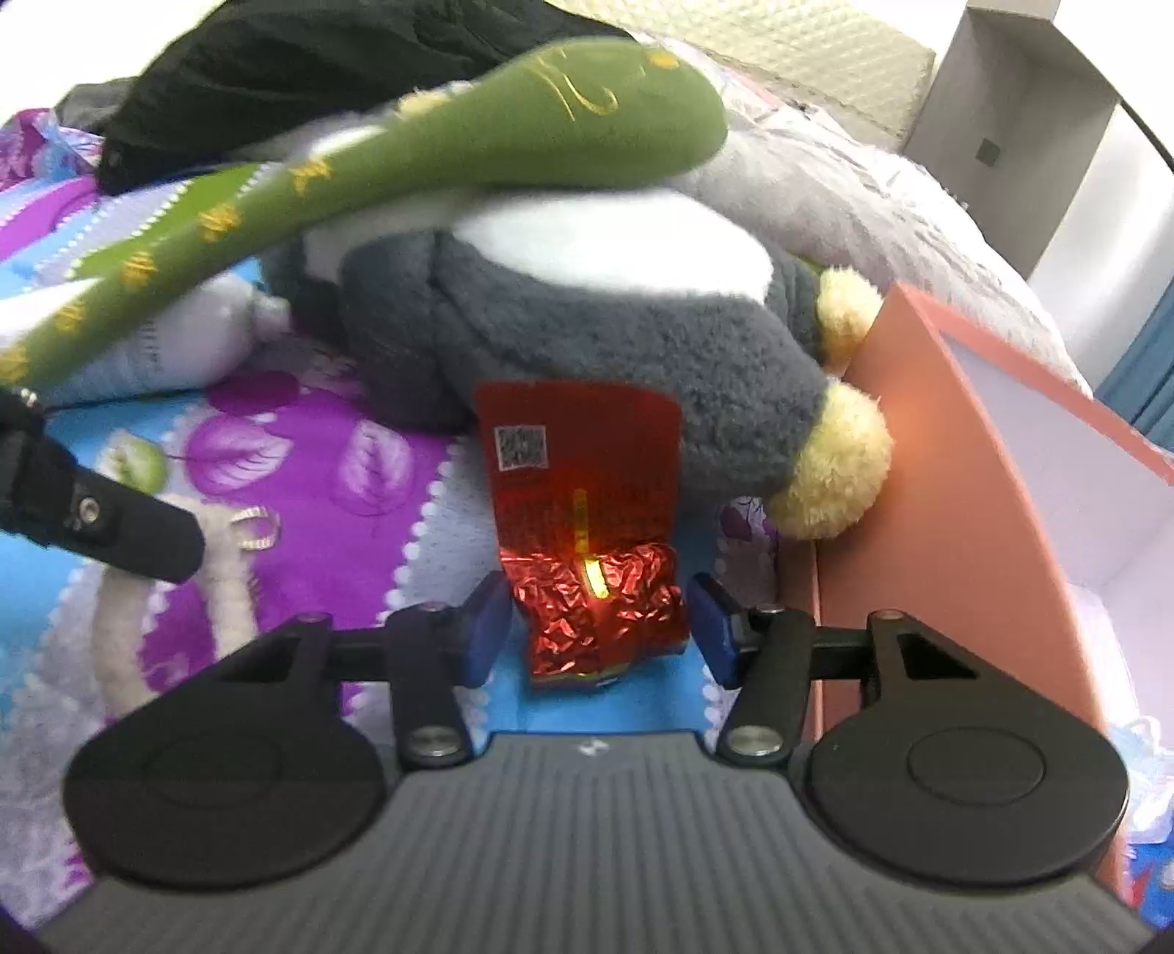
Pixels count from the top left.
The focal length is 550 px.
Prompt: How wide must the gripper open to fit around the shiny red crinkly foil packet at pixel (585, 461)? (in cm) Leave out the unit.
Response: 4.8

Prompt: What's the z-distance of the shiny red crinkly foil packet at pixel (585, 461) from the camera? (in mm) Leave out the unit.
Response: 150

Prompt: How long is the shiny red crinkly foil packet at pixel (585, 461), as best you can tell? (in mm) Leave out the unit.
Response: 81

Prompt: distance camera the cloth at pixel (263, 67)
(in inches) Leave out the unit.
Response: 11.4

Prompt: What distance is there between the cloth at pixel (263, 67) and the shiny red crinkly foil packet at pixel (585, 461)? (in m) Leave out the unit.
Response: 0.429

